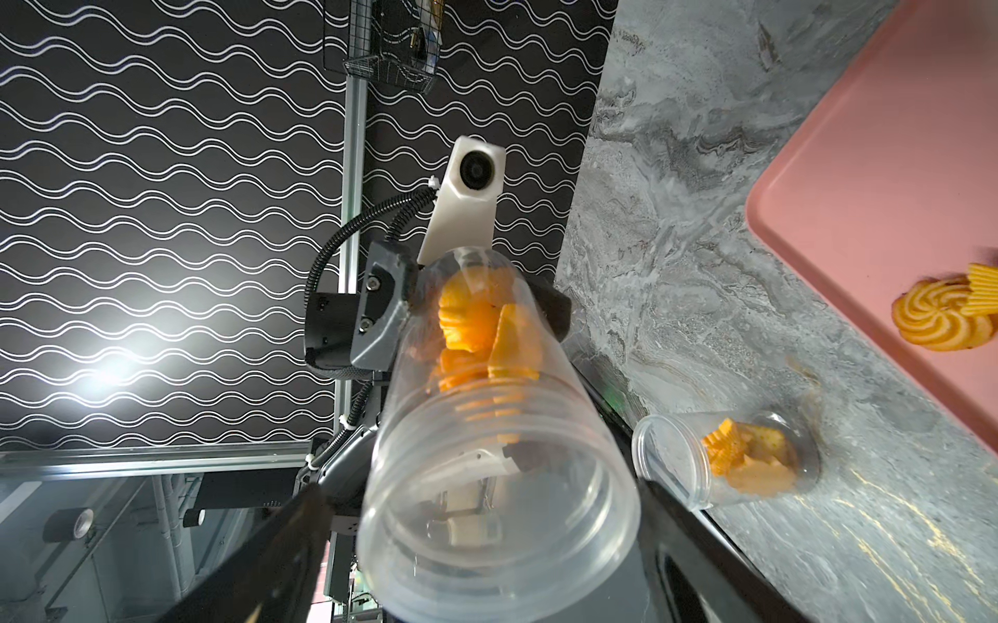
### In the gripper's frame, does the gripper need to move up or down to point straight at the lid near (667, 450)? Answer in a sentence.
Move the gripper down.

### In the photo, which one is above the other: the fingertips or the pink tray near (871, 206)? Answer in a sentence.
The pink tray near (871, 206) appears above the fingertips in the photo.

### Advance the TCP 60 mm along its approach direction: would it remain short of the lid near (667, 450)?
yes

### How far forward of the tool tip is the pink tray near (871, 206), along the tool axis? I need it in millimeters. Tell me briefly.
192 mm from the fingertips.

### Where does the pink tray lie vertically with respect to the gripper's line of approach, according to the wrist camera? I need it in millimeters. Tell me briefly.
A correction of 35 mm up.

